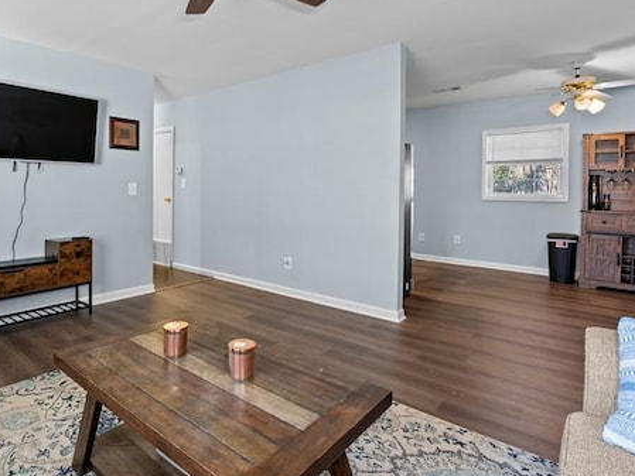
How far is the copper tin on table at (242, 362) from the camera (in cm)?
157.0
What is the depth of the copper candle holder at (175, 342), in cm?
175.6
